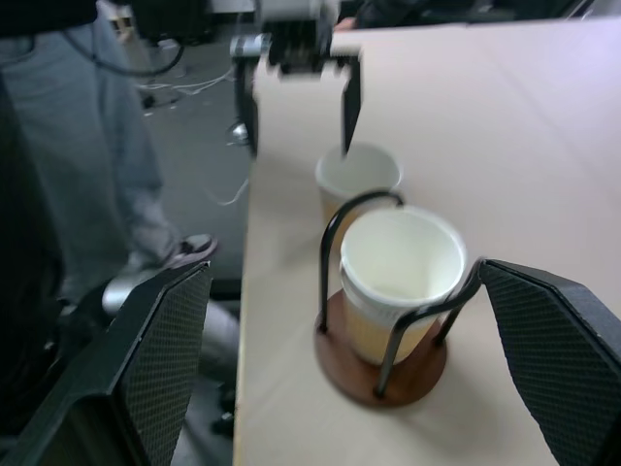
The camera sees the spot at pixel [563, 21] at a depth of seventy-four centimetres.
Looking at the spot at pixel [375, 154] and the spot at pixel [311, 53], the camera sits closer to the spot at pixel [311, 53].
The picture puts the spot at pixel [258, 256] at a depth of thirty-seven centimetres.
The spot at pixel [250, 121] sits thirty centimetres from the camera.
